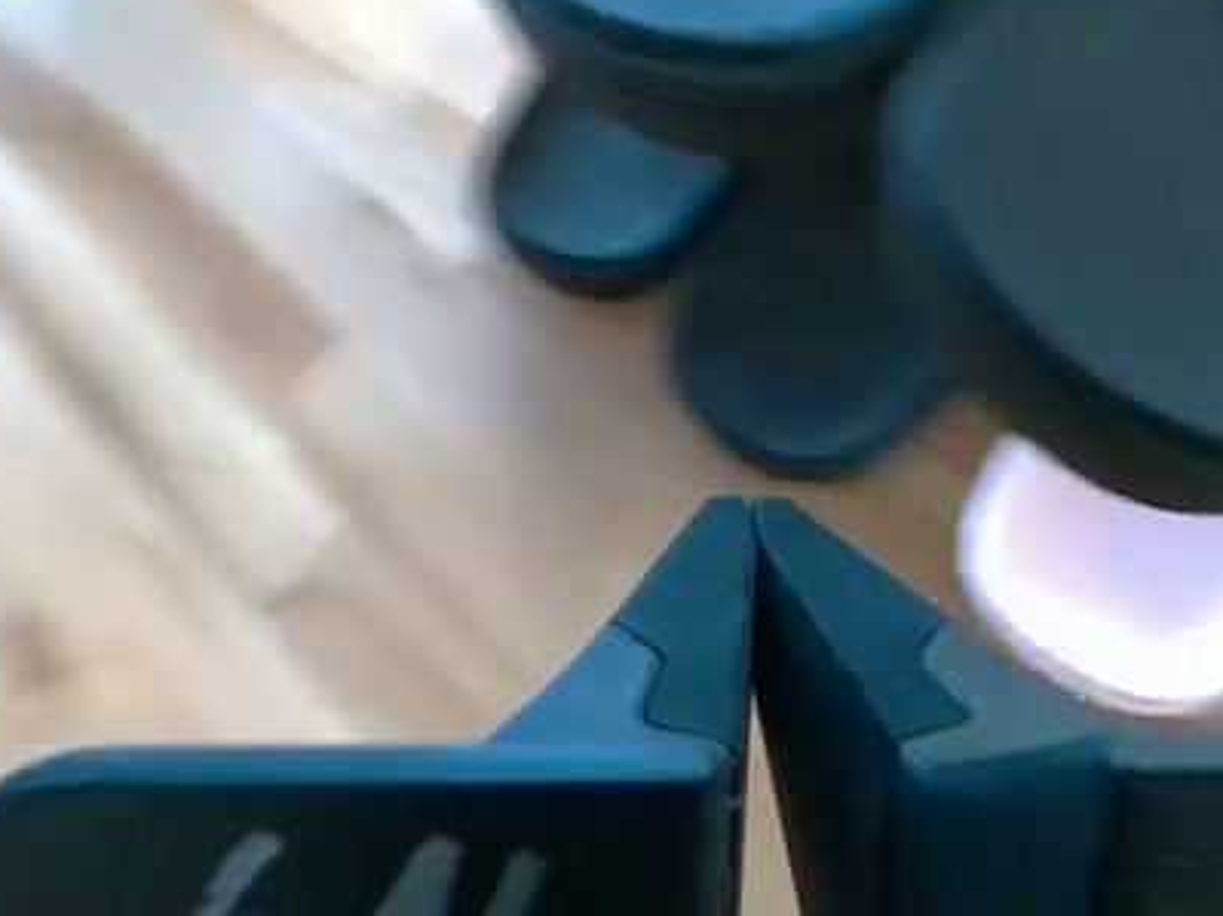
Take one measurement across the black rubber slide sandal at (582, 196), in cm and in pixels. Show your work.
Physical span ≈ 7.2 cm
Edge pixels: (496, 155), (687, 247)
Span in the image = √((687 − 496)² + (247 − 155)²) = 212 px
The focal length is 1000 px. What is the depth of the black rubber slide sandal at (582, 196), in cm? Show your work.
Depth = focal length × physical span ÷ span in the image = 1000 × 7.2 ÷ 212 = 34.0 cm
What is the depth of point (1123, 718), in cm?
25.6
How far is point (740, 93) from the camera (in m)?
0.136
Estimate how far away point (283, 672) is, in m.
0.310
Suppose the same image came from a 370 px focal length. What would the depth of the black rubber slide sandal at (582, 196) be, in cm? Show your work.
Depth = focal length × physical span ÷ span in the image = 370 × 7.2 ÷ 212 = 12.6 cm
